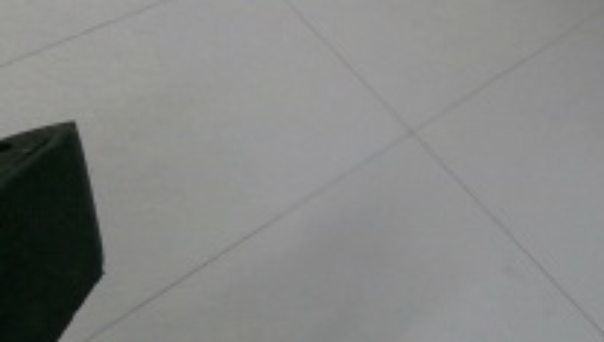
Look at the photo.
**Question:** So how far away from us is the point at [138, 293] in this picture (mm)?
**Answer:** approximately 178 millimetres

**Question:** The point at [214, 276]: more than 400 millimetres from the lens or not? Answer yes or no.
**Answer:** no

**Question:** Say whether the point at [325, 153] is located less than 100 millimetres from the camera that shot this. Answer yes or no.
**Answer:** no

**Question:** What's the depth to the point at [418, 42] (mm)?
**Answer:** approximately 243 millimetres

